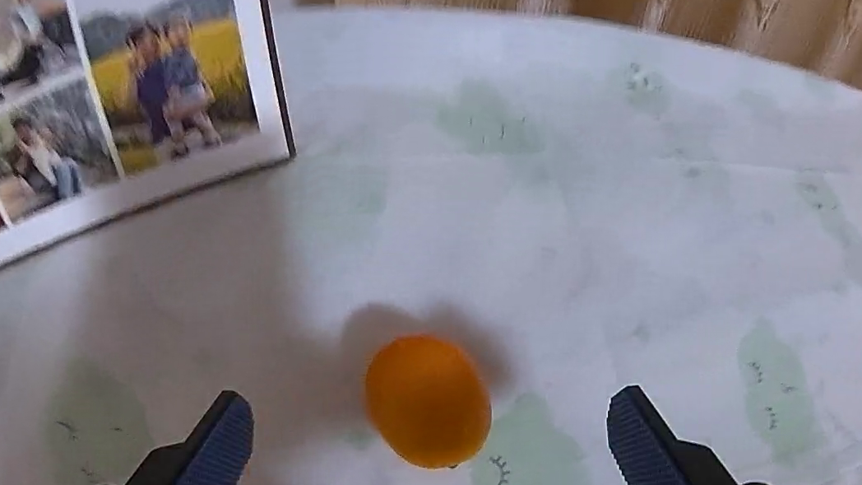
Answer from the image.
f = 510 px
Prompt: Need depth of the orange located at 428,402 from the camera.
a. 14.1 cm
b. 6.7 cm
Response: a

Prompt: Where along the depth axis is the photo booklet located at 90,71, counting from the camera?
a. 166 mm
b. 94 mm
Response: a

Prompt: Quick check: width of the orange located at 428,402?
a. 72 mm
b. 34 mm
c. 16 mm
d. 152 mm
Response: b

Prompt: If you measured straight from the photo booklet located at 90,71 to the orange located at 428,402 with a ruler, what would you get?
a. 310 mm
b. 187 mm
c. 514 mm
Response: b

